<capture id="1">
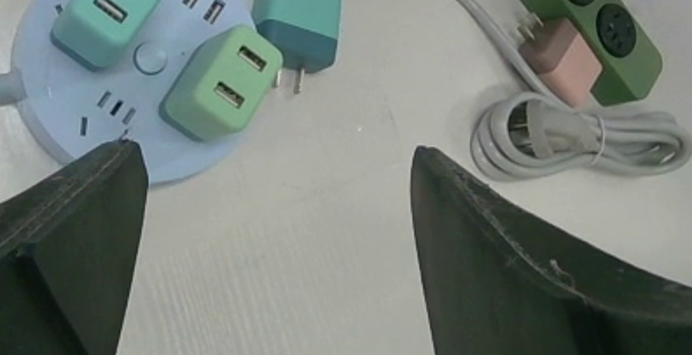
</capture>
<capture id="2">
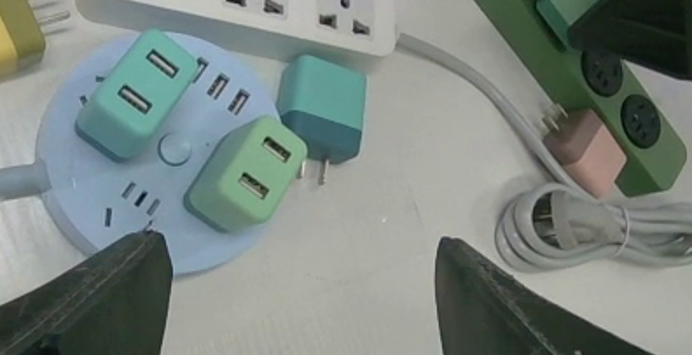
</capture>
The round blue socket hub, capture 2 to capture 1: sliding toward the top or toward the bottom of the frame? toward the top
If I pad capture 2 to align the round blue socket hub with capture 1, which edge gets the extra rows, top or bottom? bottom
